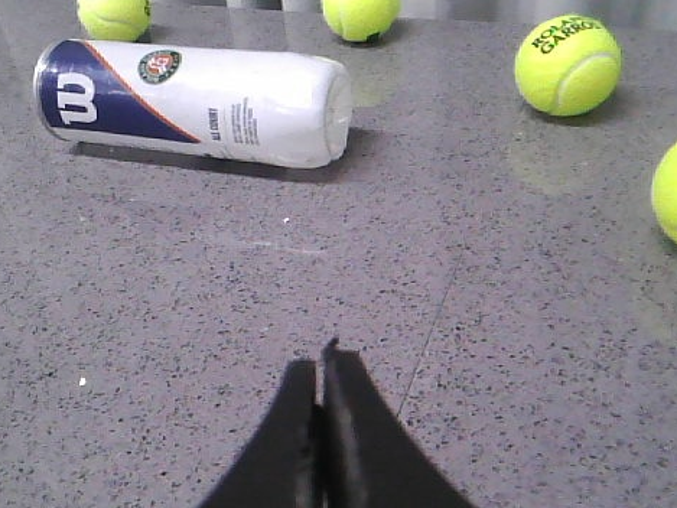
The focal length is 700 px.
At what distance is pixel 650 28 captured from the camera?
1.953 feet

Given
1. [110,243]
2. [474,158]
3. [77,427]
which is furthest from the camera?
[474,158]

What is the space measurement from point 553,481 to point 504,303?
9.4 cm

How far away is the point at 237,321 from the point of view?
1.135 ft

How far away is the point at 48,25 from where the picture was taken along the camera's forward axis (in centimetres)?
73.4

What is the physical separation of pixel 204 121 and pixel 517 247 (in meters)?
0.198

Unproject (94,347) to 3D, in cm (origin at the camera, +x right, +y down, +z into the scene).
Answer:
(-11.7, 4.4, 34.0)

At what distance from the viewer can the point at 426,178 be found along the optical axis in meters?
0.431

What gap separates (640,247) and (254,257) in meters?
0.199

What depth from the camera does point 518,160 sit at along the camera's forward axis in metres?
0.438

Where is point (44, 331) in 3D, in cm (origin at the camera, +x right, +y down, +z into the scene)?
(-14.6, 3.8, 35.3)

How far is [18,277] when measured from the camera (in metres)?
0.389

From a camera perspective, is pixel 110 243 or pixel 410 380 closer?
pixel 410 380

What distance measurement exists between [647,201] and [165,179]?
0.952 ft

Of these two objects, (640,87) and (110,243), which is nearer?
(110,243)

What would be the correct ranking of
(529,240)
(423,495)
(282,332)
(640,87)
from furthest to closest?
(640,87), (529,240), (282,332), (423,495)

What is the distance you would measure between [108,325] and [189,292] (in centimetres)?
4.2

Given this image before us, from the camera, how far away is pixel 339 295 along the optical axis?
354mm

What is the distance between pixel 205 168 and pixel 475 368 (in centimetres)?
23.9

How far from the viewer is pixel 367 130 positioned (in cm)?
48.6

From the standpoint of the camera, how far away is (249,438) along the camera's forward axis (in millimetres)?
291

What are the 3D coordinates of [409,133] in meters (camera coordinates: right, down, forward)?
(0.048, -0.082, 0.477)

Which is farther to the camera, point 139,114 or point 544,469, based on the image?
point 139,114
